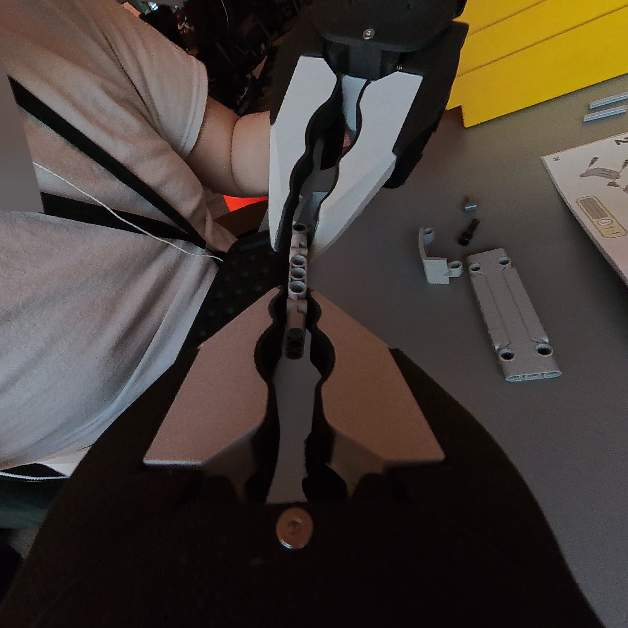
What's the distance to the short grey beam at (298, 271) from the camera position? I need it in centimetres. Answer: Around 13.2 centimetres.
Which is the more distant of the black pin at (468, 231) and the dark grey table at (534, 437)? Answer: The black pin.
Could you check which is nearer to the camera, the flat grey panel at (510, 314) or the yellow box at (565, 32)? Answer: The flat grey panel.
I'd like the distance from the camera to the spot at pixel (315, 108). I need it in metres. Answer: Around 0.156 metres.
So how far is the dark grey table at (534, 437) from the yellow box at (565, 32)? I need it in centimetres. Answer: Around 29.6 centimetres.
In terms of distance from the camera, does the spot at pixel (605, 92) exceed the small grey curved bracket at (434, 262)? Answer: Yep.
